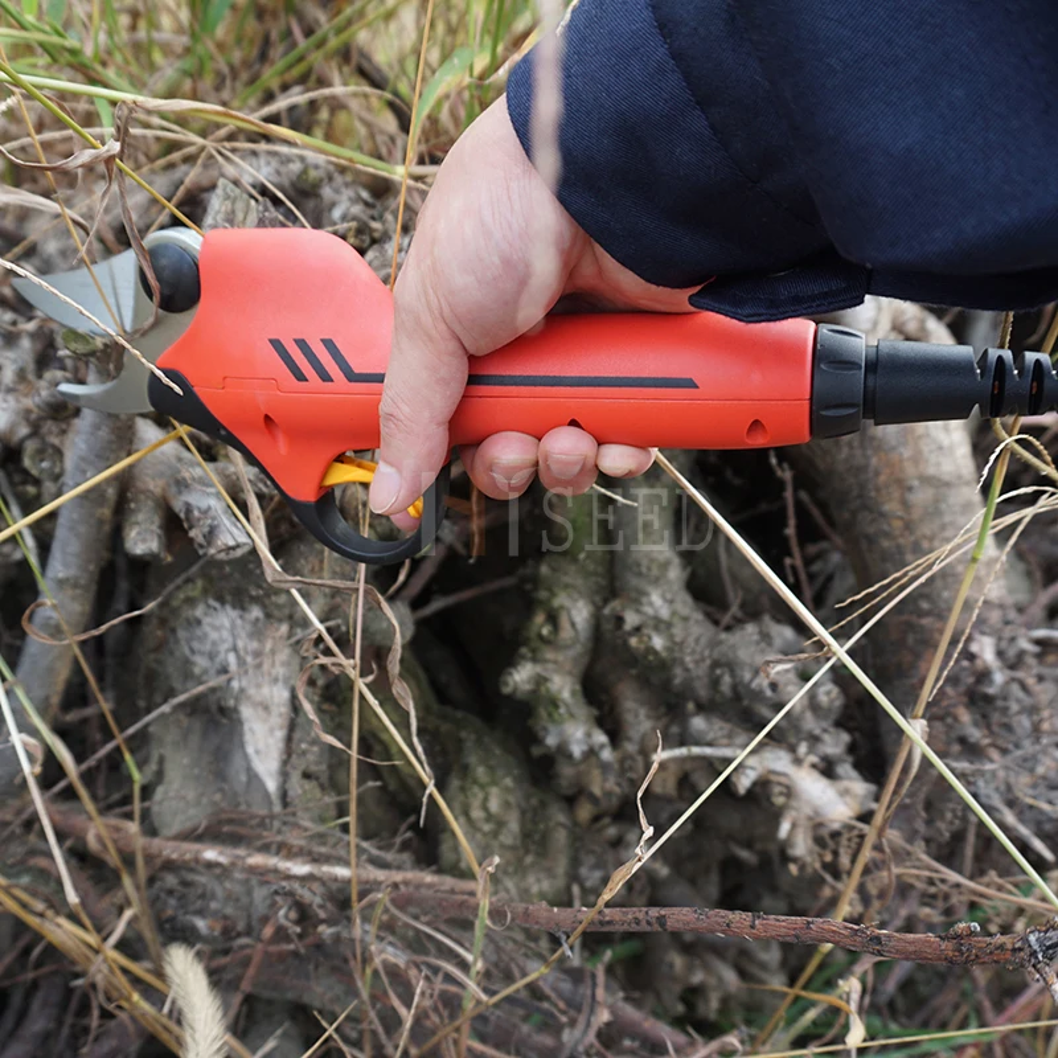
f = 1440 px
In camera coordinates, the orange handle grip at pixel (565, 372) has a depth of 17.4 inches.
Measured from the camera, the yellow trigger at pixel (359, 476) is 18.9 inches away.
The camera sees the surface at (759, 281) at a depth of 17.1 inches.
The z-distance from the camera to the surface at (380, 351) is 17.9 inches.
